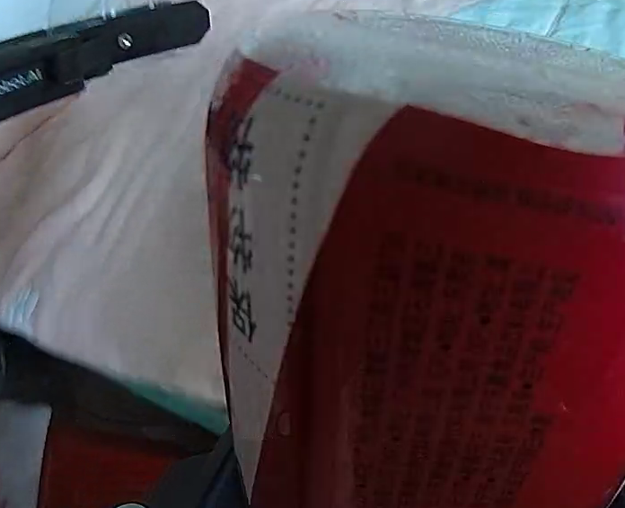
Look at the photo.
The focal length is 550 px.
Query: Find the distance between pixel x=312, y=326 and the camera.
1. 169 mm
2. 65 mm
3. 105 mm
4. 274 mm
Result: 2.
Query: Which one's further back, pixel x=48, y=256 or pixel x=366, y=481?
1. pixel x=48, y=256
2. pixel x=366, y=481
Result: 1.
Query: Depth check: which is nearer the camera, pixel x=110, y=266 or pixel x=478, y=426?
1. pixel x=110, y=266
2. pixel x=478, y=426
Result: 2.
Query: At what distance from the camera does pixel x=122, y=254 appear?
1. 355 mm
2. 163 mm
Result: 1.
